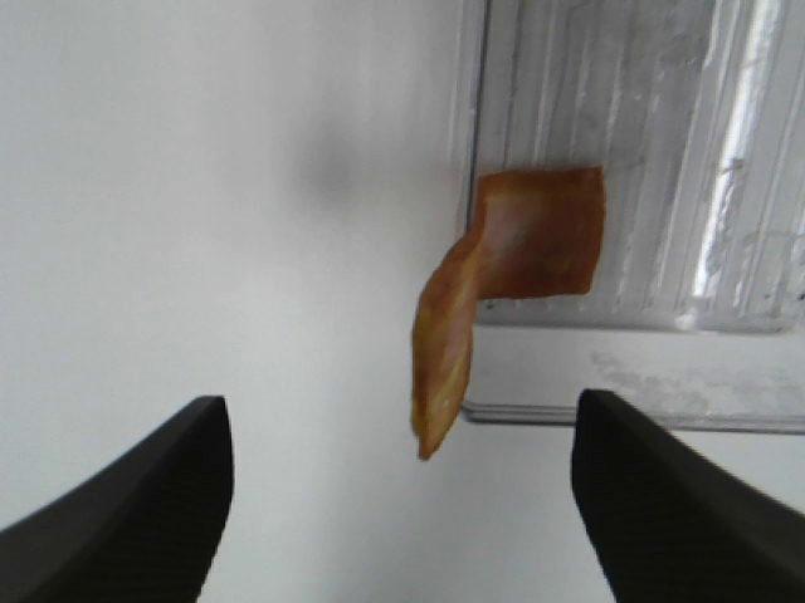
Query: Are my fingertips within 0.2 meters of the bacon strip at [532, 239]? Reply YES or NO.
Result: YES
